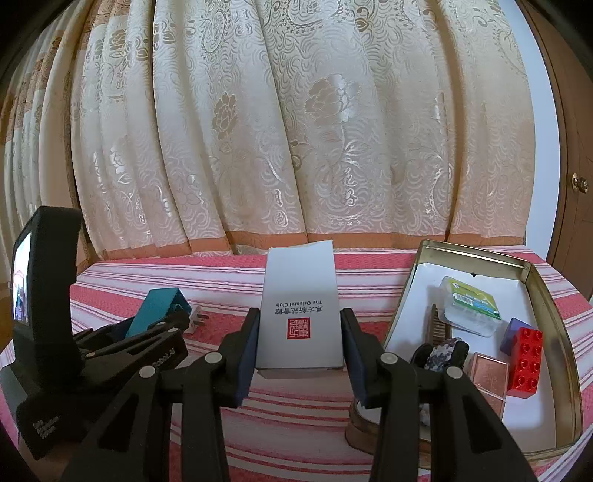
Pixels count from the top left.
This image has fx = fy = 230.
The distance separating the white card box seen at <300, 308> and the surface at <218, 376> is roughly 0.054 m.
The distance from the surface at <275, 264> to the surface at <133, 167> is 0.436 m.
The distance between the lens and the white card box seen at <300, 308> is 0.111 m.
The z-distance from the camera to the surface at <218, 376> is 0.070 m.
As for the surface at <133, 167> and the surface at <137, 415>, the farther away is the surface at <133, 167>.
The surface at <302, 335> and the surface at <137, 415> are 0.079 m apart.
